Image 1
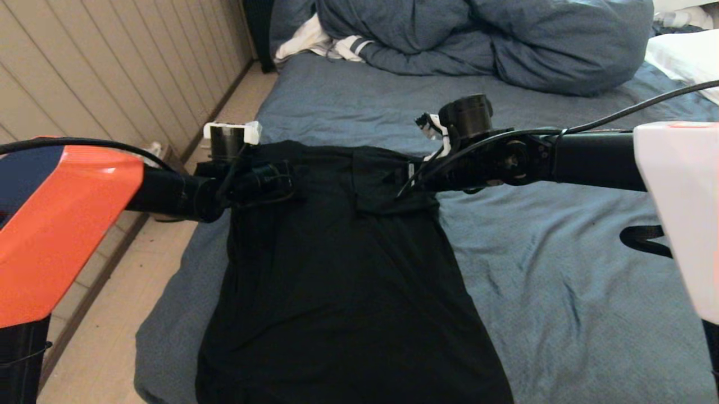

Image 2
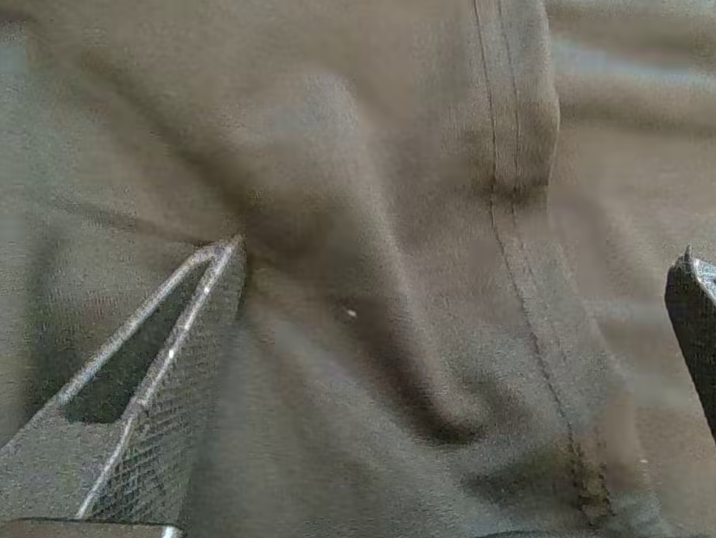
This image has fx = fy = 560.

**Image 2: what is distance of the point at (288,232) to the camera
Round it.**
12 cm

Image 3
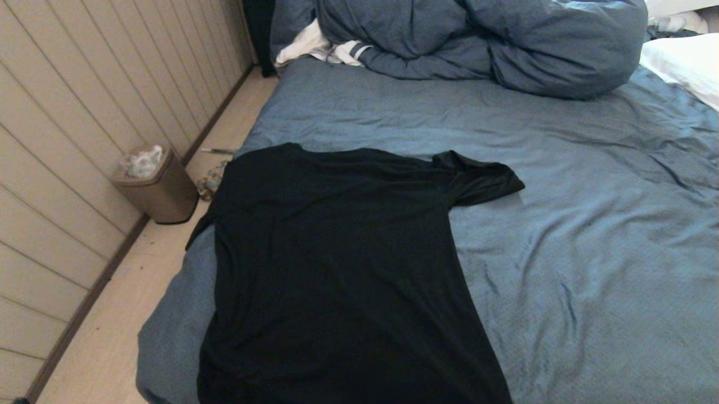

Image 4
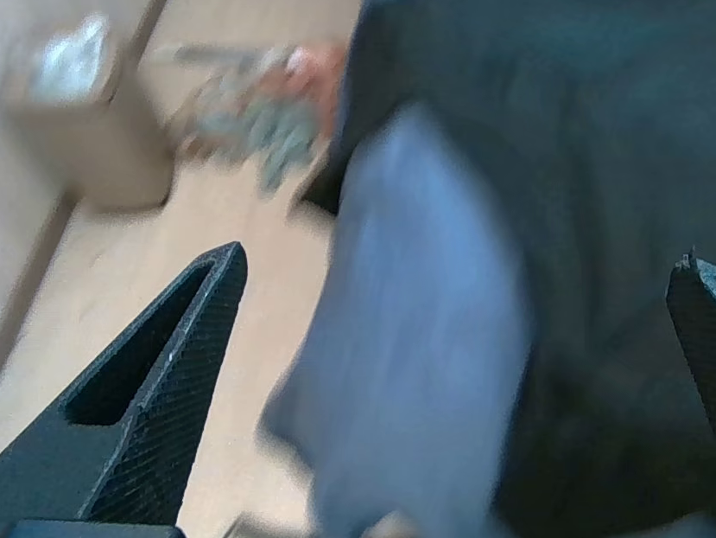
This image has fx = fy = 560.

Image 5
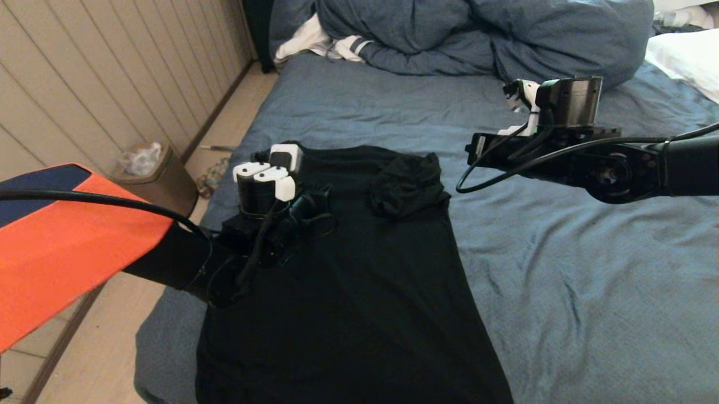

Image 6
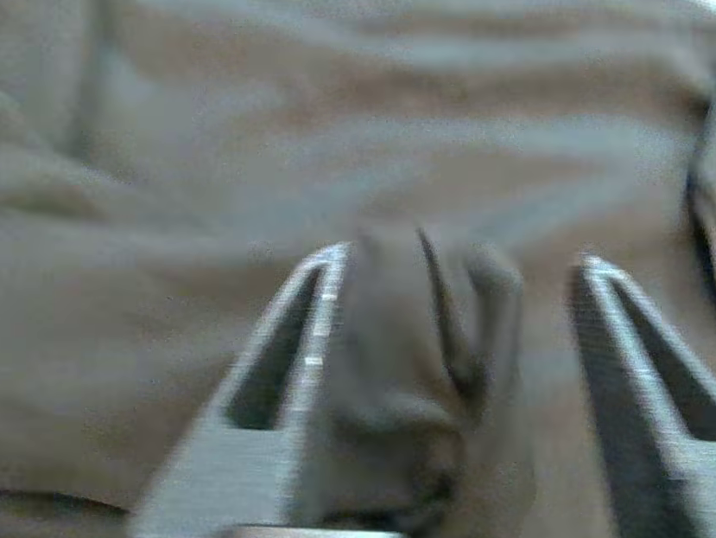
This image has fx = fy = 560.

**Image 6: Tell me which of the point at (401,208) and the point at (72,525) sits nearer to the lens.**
the point at (72,525)

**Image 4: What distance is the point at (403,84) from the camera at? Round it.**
47 cm

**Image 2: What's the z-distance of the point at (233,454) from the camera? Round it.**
11 cm

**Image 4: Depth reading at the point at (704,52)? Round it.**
46 cm

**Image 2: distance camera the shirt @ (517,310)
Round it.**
13 cm

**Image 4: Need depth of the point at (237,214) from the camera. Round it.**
119 cm

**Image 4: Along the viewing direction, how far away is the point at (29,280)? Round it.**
112 cm

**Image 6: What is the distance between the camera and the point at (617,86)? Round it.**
23 cm

